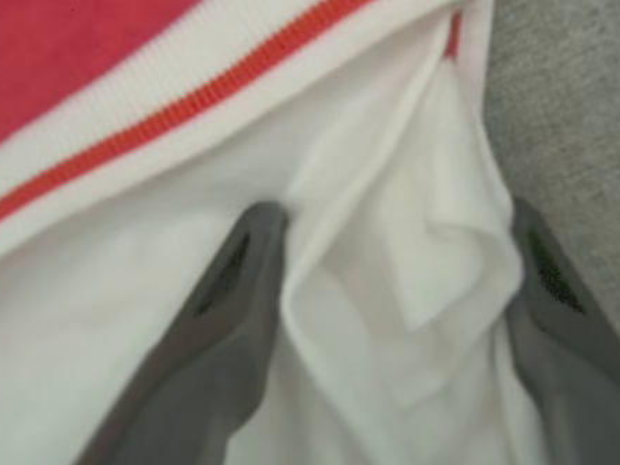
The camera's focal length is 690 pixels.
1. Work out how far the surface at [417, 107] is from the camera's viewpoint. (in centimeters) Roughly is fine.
Approximately 9 centimeters
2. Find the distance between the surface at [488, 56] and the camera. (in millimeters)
Approximately 93 millimeters
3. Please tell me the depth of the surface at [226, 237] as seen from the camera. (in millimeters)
Approximately 97 millimeters
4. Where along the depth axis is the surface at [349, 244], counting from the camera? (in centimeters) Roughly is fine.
Approximately 10 centimeters
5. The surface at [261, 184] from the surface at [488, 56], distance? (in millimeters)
Approximately 37 millimeters
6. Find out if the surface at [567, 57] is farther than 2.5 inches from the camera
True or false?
True
